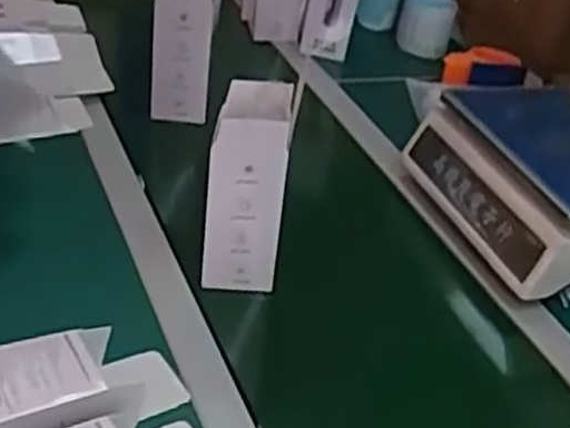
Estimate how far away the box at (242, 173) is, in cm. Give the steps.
Edges: (255, 80), (236, 290)
Physical size ≈ 20.1 cm
Size in pixels = √((255 - 236)² + (290 - 80)²) = 211 px
Focal length ≈ 880 px
Distance from the camera = focal length · physical size / size in pixels = 880 · 20.1 / 211 = 83.8 cm
